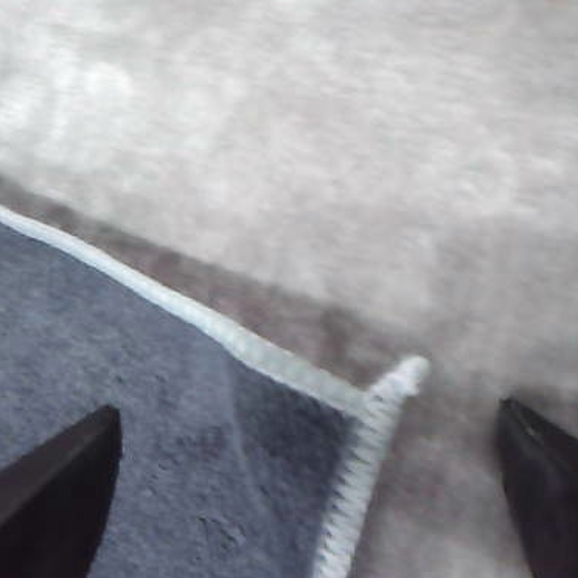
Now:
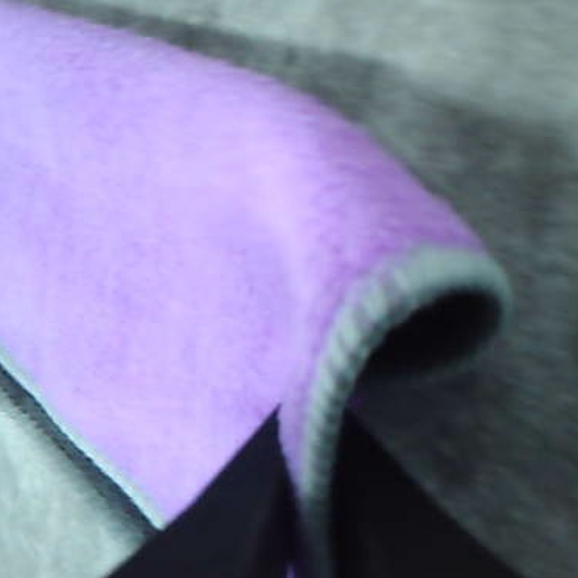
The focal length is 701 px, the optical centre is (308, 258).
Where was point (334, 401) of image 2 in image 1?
moved
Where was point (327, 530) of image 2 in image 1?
on the gripper
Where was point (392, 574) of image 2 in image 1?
on the gripper
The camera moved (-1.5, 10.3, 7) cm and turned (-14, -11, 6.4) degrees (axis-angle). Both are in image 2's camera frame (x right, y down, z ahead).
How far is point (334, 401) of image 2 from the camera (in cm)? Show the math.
In image 1: it moved, so can't triangulate
Depth ≈ 9.1 cm
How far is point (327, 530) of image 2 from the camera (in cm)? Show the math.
In image 1: it moves with the camera, so can't triangulate
Depth ≈ 9.4 cm
